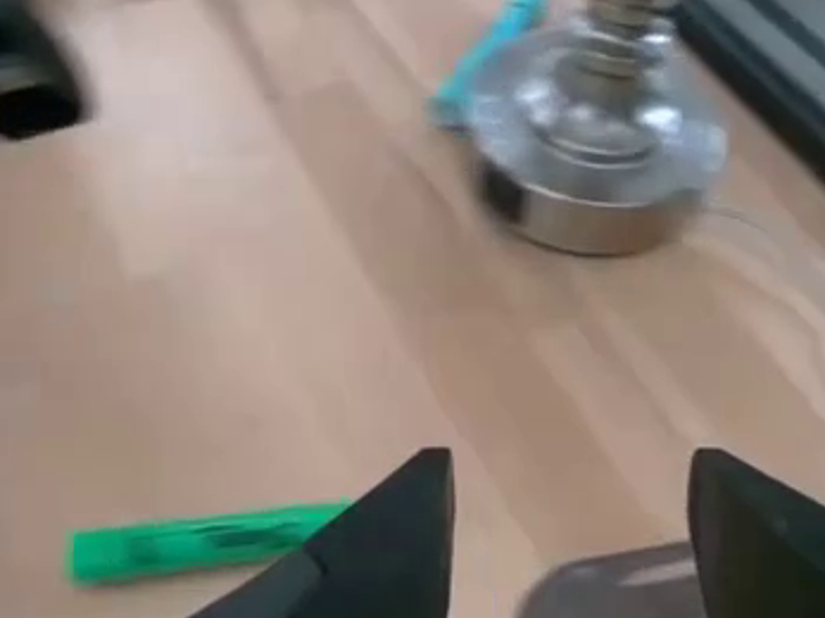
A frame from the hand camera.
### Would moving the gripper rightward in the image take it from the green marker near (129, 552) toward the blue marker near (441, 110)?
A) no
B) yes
B)

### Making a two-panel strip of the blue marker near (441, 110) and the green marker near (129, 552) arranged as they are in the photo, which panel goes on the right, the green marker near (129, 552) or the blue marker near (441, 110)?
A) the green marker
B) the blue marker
B)

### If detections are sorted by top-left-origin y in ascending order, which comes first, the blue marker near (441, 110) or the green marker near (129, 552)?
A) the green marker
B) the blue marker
B)

